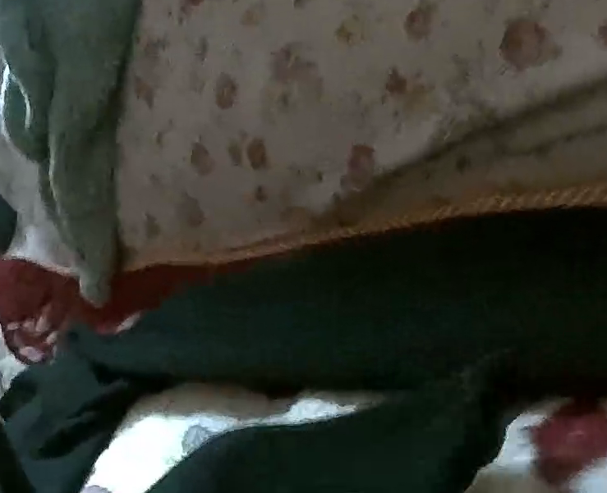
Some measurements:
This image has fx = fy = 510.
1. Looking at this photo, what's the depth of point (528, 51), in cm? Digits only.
21.4
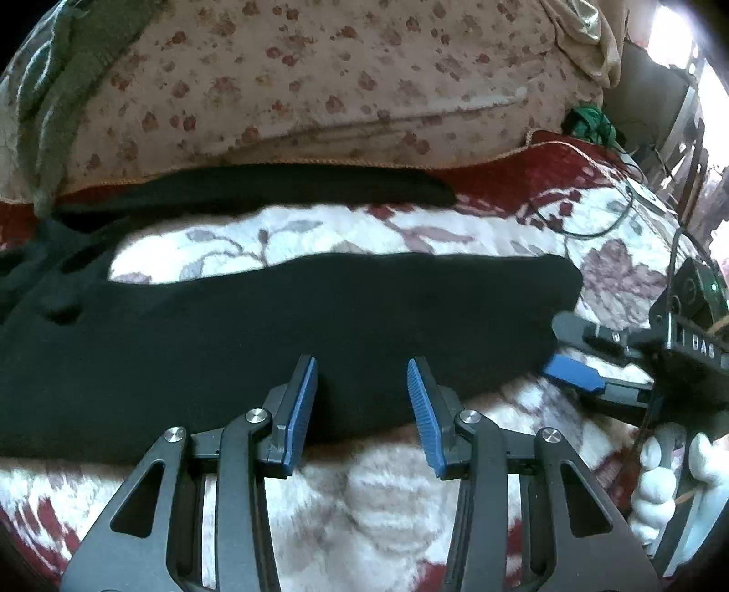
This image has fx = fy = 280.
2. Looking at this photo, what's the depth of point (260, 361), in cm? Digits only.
13.2
